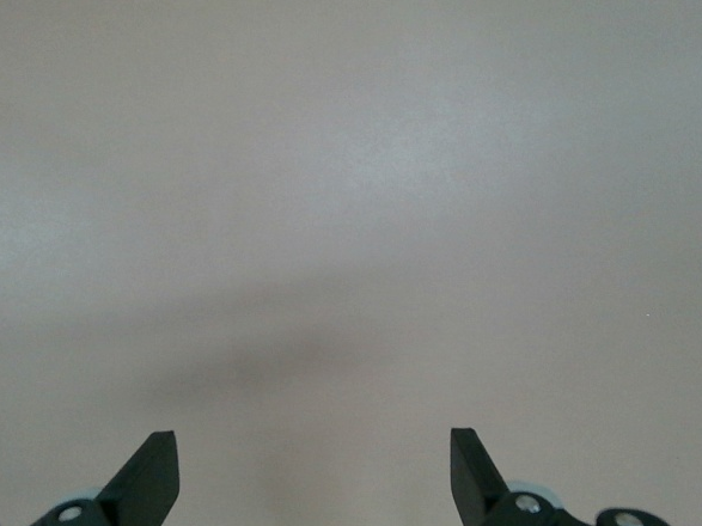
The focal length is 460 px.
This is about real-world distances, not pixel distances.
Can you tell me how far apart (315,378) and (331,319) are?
0.290 feet

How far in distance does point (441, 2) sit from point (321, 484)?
0.682 m

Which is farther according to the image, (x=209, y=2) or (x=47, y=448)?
(x=47, y=448)

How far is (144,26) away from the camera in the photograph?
600 millimetres

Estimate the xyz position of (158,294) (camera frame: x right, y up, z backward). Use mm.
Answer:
(-269, -44, -639)

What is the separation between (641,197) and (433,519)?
541 millimetres

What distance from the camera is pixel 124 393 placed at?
0.655m

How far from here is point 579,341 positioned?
25.36 inches

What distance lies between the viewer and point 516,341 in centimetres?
64.5

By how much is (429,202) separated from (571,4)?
30.7 cm

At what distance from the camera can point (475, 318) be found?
2.105 feet

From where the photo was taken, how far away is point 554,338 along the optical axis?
25.36 inches

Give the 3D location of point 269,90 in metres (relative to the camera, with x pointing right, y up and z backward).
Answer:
(-0.107, 0.227, -0.609)

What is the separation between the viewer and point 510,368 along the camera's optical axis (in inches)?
25.55

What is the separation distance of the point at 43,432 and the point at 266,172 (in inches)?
19.58

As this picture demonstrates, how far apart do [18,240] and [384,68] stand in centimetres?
55.1

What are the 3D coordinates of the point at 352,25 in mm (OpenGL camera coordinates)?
(1, 307, -600)

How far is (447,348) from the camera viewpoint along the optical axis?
0.646 m

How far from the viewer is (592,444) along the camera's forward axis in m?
0.660
